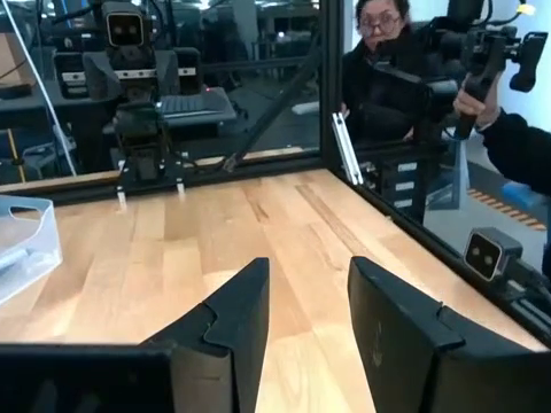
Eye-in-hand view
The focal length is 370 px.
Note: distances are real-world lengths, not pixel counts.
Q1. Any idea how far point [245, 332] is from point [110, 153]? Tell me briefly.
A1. Around 1070mm.

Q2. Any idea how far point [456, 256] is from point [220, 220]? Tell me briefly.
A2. Around 334mm.

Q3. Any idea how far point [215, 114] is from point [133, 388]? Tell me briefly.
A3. Around 1045mm.

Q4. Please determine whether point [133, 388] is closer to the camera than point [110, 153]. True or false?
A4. true

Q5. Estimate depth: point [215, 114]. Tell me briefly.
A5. Depth: 1032mm.

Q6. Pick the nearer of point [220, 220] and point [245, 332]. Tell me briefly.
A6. Point [245, 332] is closest.

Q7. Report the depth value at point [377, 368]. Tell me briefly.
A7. Point [377, 368] sits about 83mm away.

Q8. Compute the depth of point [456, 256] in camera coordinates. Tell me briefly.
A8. Its depth is about 440mm.

